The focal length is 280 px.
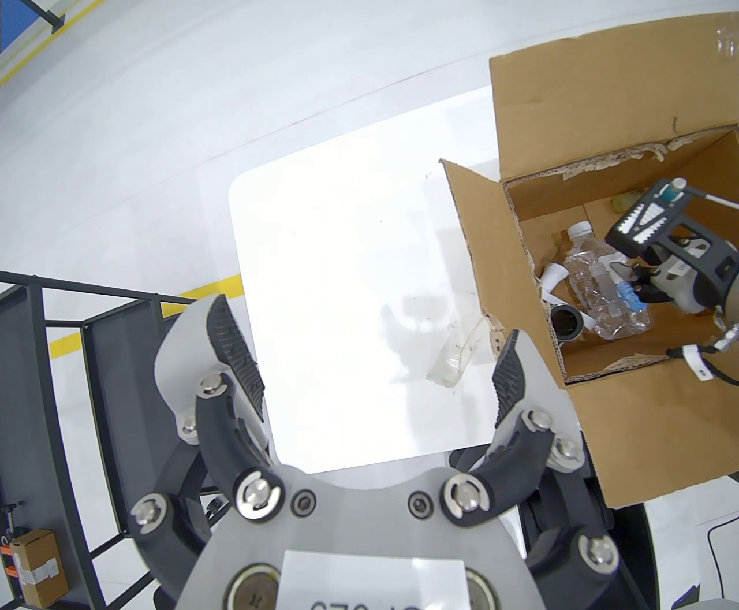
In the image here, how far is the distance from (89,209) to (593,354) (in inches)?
87.20

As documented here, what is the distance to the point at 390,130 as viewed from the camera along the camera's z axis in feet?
1.653

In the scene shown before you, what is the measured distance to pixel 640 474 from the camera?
9.46 inches

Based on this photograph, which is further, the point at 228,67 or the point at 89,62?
the point at 89,62

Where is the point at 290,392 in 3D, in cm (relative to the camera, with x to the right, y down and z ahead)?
(-12.2, 14.8, 49.9)

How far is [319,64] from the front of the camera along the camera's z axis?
4.130 ft

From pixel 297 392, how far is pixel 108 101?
2.208 meters

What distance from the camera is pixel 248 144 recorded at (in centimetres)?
128.6

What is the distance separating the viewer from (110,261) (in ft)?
4.562

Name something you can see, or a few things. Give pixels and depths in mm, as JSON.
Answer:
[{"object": "bottle", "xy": [589, 272], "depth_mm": 390}, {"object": "box", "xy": [635, 415], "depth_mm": 250}, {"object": "black rack", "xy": [85, 359], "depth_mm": 946}]

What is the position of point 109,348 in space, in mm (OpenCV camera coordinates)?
(-899, 137, 955)

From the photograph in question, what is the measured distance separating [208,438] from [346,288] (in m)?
0.432

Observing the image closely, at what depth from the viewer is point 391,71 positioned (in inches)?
46.86

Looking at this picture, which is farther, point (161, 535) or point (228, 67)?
point (228, 67)

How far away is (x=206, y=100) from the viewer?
4.463 feet

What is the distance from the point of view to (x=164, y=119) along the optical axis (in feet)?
4.596

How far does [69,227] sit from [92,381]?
3.781 ft
